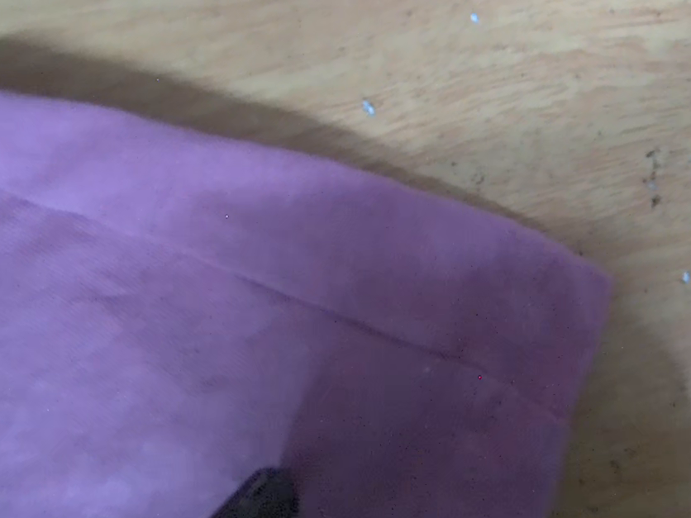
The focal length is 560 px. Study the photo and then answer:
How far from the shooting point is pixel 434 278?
111 millimetres

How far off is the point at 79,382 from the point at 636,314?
10.7 centimetres

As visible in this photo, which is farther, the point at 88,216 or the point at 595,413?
the point at 88,216

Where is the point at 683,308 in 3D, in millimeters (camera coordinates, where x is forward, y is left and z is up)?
(102, -69, -10)

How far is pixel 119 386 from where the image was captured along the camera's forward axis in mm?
122

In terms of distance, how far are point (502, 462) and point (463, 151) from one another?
2.26 inches

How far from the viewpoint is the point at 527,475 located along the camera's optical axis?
0.346 feet

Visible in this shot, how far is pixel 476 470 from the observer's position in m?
0.11

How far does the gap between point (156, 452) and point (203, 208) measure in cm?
4.2

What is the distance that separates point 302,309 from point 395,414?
0.03 meters

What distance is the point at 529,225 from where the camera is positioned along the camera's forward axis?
0.361 ft

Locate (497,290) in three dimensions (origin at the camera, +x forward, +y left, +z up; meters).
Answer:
(0.108, -0.031, -0.006)

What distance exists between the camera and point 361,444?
113 millimetres

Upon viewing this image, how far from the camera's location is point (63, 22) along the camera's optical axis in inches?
5.21

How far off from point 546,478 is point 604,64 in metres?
0.08

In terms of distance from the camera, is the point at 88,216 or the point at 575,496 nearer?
the point at 575,496

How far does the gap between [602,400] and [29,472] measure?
106 mm

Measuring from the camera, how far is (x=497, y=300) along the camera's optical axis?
4.26 inches

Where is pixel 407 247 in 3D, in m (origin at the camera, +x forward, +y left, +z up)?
(0.113, -0.013, 0.002)

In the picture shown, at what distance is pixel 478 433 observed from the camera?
0.353 feet
